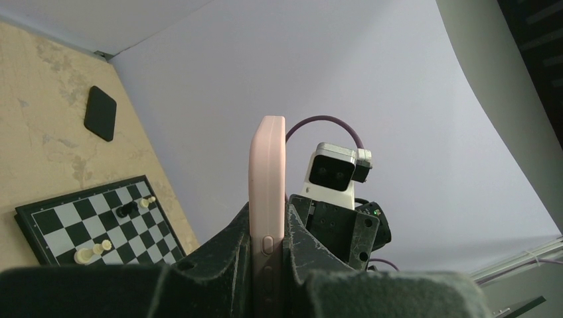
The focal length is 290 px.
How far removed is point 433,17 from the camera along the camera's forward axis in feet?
2.616

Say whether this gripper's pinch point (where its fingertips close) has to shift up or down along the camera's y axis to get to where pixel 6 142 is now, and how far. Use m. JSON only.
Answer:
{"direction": "up", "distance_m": 0.054}

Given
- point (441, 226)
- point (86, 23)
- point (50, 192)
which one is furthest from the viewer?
point (441, 226)

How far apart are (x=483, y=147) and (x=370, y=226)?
71.5 centimetres

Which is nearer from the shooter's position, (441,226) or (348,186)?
(348,186)

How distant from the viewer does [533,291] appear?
0.785m

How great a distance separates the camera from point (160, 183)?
79.8cm

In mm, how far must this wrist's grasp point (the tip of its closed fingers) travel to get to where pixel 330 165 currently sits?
148

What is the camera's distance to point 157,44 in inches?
33.72

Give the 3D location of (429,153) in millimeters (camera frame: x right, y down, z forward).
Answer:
(408, -23, 808)

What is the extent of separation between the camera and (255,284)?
0.101 meters

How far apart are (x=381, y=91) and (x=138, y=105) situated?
2.375 ft

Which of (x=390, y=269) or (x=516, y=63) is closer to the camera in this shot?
(x=390, y=269)

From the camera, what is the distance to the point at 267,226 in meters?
0.099

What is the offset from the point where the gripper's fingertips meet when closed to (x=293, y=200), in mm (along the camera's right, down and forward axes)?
(16, 13, 128)

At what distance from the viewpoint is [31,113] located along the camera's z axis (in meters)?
0.510

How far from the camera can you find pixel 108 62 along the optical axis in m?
0.873

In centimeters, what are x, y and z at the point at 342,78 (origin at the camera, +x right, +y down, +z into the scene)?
(16.2, -24.0, 82.2)

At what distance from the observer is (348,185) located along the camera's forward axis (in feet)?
0.972

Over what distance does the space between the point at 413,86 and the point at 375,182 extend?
0.295 meters

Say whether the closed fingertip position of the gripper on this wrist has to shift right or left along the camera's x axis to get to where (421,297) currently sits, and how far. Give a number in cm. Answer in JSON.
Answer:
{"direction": "right", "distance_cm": 2.3}

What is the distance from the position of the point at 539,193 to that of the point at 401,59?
2009 millimetres

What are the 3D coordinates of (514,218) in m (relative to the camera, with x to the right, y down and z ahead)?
(0.626, 0.156, 0.774)

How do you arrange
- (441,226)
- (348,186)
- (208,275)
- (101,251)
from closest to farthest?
(208,275), (348,186), (101,251), (441,226)

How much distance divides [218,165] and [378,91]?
1.697 ft

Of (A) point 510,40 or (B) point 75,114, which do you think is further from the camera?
(A) point 510,40

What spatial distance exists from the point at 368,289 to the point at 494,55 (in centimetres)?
258.1
